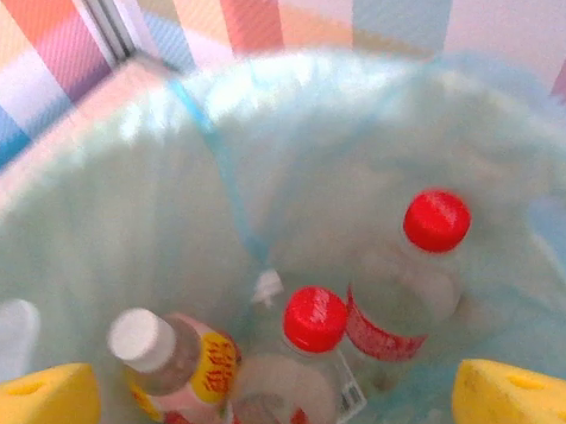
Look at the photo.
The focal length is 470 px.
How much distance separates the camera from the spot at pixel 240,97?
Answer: 0.233m
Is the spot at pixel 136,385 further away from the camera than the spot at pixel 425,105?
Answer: yep
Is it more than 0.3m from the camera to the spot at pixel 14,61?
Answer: yep
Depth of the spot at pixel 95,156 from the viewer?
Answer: 0.219m
